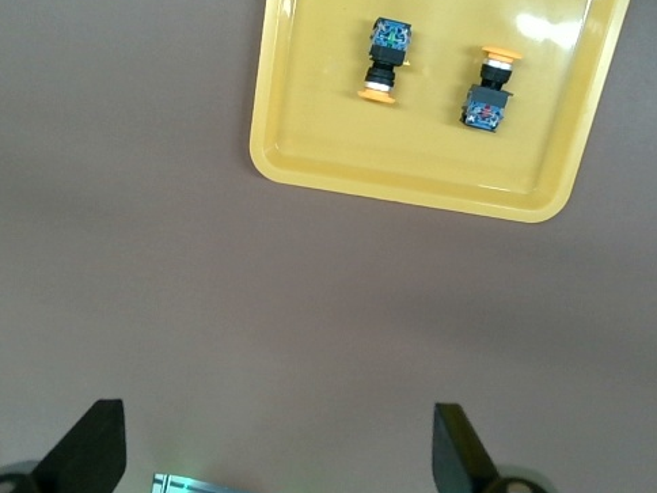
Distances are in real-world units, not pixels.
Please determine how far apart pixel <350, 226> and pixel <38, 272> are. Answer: Just about 14.6 in.
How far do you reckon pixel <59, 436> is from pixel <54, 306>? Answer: Roughly 7.5 in.
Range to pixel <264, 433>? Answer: Depth: 26.8 in.
